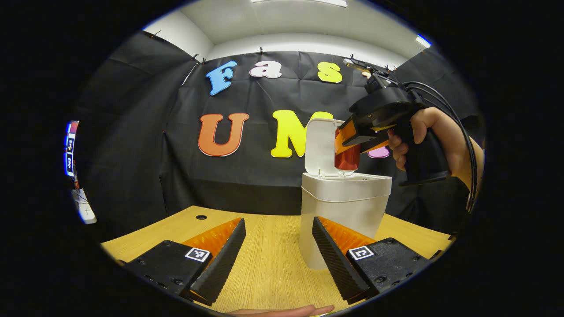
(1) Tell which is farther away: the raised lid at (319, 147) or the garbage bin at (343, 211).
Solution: The raised lid
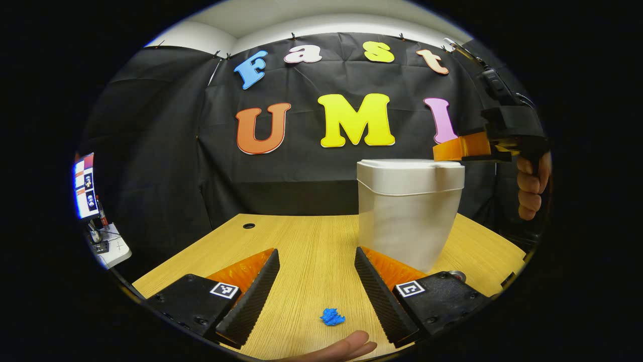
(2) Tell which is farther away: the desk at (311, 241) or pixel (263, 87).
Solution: Pixel (263, 87)
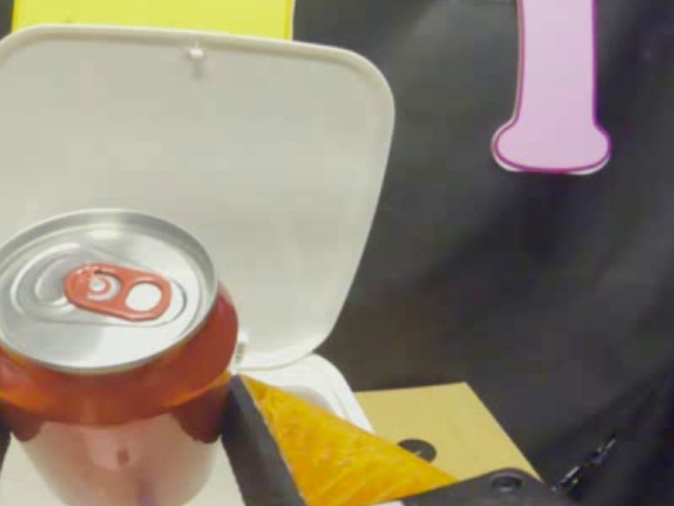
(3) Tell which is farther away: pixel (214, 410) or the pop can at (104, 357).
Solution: Pixel (214, 410)
